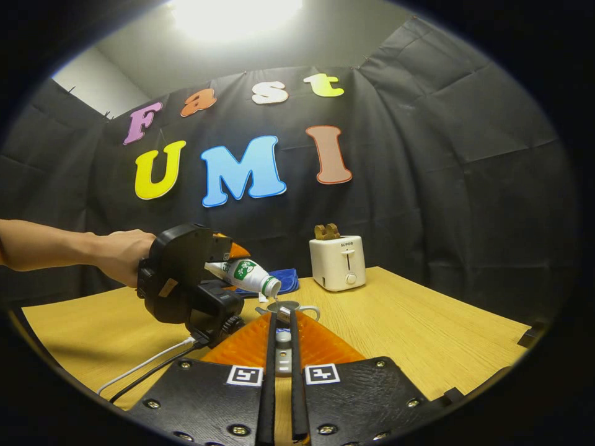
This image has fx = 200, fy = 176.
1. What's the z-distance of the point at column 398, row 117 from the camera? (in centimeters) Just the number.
69
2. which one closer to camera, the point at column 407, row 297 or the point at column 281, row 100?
point at column 407, row 297
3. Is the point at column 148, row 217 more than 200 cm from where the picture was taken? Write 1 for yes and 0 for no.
0
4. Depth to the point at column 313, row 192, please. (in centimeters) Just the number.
79
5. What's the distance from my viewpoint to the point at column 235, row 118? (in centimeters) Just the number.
84
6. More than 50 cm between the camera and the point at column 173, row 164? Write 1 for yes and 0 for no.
1
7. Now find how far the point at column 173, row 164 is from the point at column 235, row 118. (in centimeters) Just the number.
41
